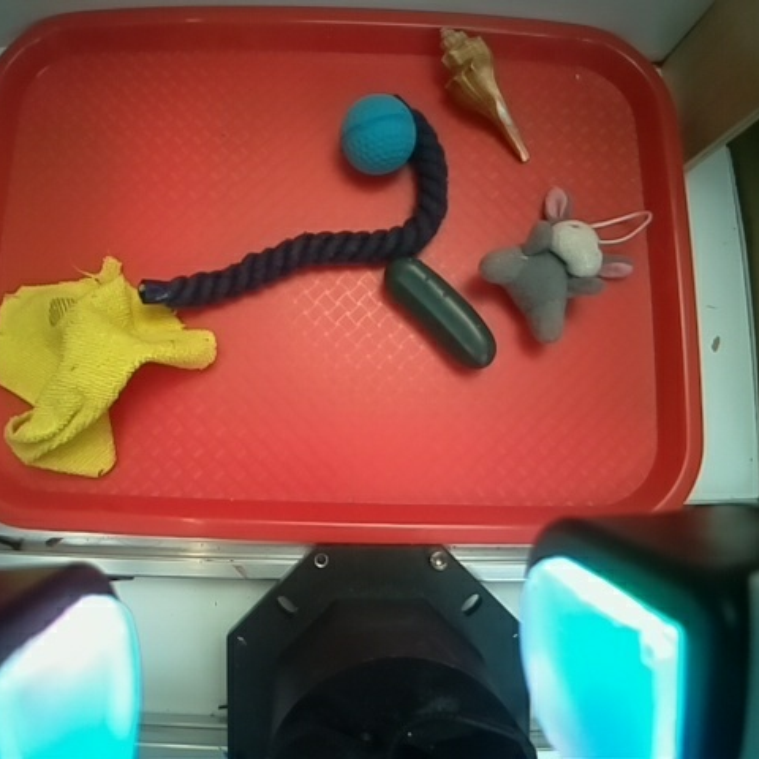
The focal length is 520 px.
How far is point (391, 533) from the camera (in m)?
0.265
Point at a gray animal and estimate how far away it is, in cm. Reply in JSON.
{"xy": [547, 264], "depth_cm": 26.4}
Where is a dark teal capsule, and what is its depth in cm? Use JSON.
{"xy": [440, 312], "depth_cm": 27.0}
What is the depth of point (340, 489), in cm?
28.0
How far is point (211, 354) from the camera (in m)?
0.273
